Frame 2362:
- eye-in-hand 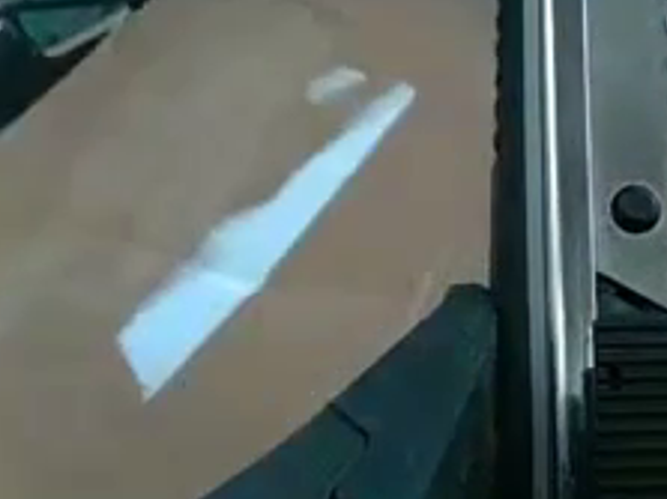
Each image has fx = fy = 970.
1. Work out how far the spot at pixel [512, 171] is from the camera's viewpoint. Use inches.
4.0 inches
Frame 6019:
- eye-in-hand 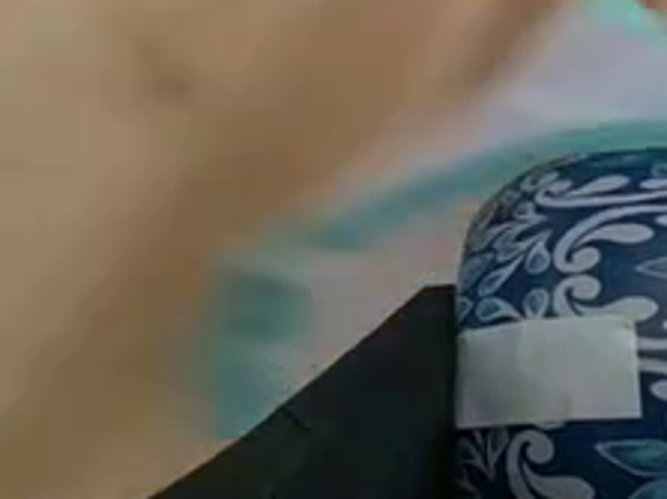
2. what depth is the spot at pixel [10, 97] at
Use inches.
8.7 inches
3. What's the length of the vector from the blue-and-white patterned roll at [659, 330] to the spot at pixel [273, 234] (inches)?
5.4 inches
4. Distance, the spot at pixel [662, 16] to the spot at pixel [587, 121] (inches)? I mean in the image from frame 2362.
0.6 inches
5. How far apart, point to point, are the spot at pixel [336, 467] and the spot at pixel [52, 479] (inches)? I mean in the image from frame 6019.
4.6 inches
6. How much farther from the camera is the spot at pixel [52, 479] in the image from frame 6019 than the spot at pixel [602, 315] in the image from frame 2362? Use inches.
3.2 inches
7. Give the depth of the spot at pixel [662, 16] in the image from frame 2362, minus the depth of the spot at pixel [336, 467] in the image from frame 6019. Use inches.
1.4 inches
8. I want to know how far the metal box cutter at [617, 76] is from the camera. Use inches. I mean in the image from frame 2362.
4.0 inches
